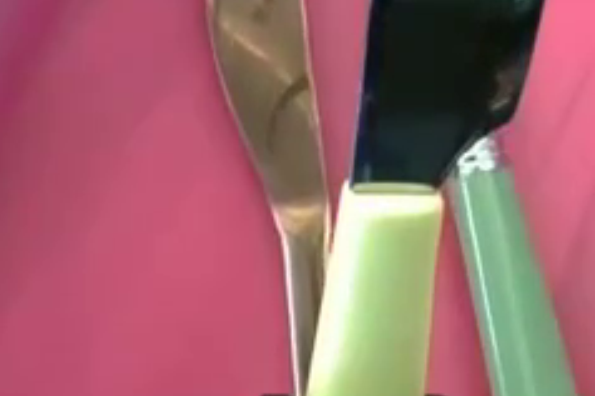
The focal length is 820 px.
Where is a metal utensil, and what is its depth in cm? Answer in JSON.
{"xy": [262, 58], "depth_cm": 16.5}
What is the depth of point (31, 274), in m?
0.172
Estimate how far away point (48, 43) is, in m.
0.171
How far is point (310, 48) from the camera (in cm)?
16.7
